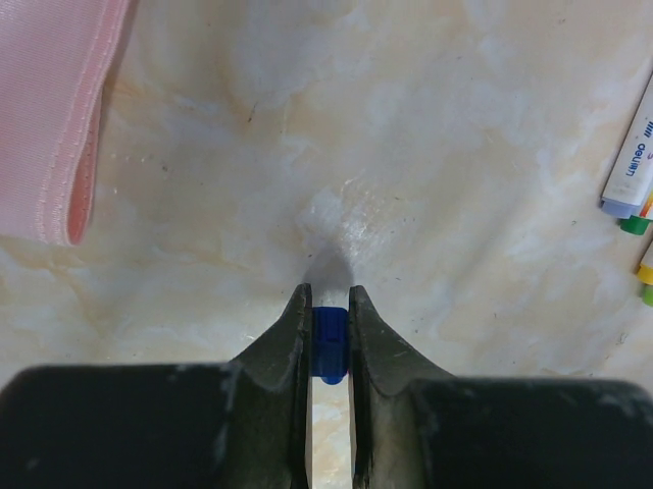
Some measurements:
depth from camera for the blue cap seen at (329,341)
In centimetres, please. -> approx. 12.4cm
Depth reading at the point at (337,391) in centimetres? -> approx. 17.7cm
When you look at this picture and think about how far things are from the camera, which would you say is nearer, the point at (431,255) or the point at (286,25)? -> the point at (286,25)
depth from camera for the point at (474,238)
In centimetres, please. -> approx. 16.0cm
